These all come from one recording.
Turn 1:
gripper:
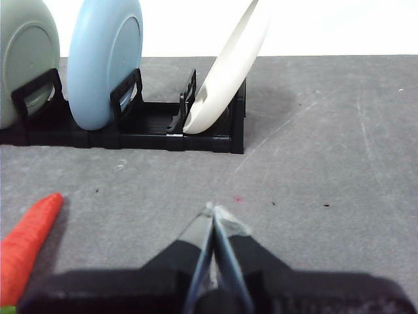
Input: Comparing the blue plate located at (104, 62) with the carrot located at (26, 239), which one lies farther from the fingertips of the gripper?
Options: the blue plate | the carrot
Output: the blue plate
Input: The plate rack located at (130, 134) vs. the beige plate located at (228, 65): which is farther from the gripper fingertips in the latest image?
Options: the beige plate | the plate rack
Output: the plate rack
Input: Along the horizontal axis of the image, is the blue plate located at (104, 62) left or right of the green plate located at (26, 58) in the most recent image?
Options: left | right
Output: right
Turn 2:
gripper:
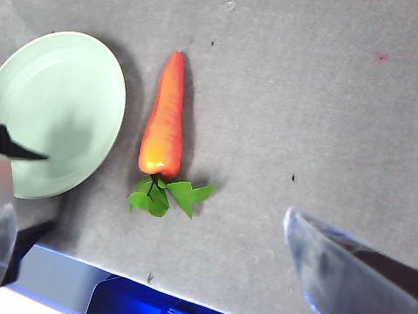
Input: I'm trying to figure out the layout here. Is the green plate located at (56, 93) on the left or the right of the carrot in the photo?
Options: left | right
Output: left
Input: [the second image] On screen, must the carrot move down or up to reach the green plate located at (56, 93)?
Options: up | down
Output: up
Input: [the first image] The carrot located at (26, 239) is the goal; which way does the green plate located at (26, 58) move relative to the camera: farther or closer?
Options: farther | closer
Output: closer
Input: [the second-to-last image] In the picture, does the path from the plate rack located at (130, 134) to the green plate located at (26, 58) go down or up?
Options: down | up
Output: up
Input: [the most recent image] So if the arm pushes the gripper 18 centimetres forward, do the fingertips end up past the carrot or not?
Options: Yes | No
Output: No
